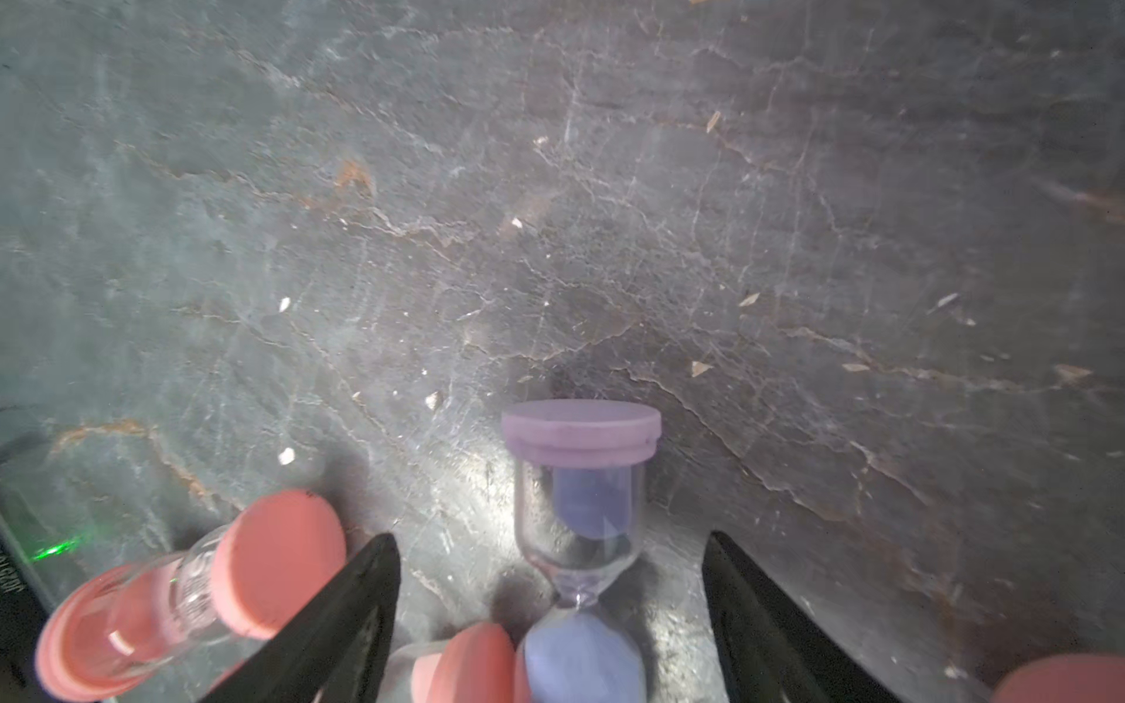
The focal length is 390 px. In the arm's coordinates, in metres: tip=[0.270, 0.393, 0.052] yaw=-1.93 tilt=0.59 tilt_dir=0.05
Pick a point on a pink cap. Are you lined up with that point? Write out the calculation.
Pink cap: at (468, 662)
Spot straight below the gripper: (584, 516)
Gap right in the image ≈ -0.028 m
Gap up in the image ≈ -0.033 m
Image right, in the arm's axes = (cos(yaw), sin(yaw)) = (cos(-1.93), sin(-1.93)) = (-0.352, -0.936)
Image up, in the arm's axes = (-sin(yaw), cos(yaw)) = (0.936, -0.352)
Move = gap right · image right + gap up · image up = -0.028 · (-0.352, -0.936) + (-0.033) · (0.936, -0.352) = (-0.021, 0.038) m
New position = tip + move = (0.270, 0.393) + (-0.021, 0.038) = (0.249, 0.431) m
Length of the move = √((-0.021)² + 0.038²) = 0.043 m
Lined up (within 0.02 m)? 0.043 ≥ 0.02, so no
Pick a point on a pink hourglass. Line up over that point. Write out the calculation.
Pink hourglass: at (183, 596)
Spot straight below the gripper: (584, 516)
Gap right in the image ≈ -0.135 m
Gap up in the image ≈ -0.029 m
Image right, in the arm's axes = (cos(yaw), sin(yaw)) = (cos(-1.93), sin(-1.93)) = (-0.352, -0.936)
Image up, in the arm's axes = (-sin(yaw), cos(yaw)) = (0.936, -0.352)
Move = gap right · image right + gap up · image up = -0.135 · (-0.352, -0.936) + (-0.029) · (0.936, -0.352) = (0.020, 0.137) m
New position = tip + move = (0.270, 0.393) + (0.020, 0.137) = (0.290, 0.530) m
Length of the move = √(0.020² + 0.137²) = 0.138 m
Lined up before the move (within 0.02 m)? 0.138 ≥ 0.02, so no
